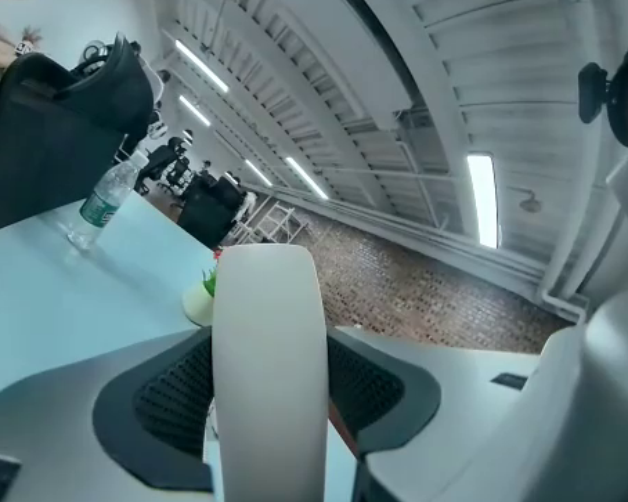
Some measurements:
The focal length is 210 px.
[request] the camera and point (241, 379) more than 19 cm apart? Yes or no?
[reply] no
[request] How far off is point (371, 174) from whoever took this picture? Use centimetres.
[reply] Roughly 344.7 cm.
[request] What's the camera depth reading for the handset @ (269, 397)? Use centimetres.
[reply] The handset @ (269, 397) sits about 9.0 cm away.
